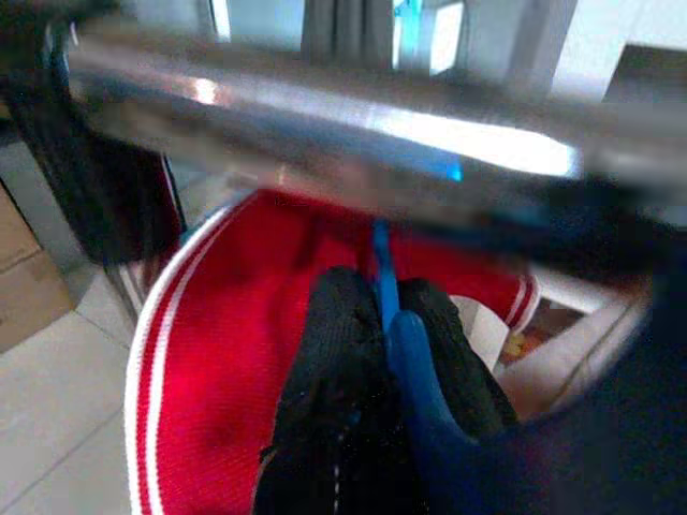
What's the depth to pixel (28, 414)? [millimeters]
Its depth is about 942 millimeters.

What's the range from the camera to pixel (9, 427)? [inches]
Around 36.3 inches.

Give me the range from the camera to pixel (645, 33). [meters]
0.427 meters from the camera.

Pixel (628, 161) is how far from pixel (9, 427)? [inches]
About 47.6 inches, straight-line.

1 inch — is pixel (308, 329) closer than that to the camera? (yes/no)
No.

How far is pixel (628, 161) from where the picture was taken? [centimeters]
Approximately 8.7 centimeters.

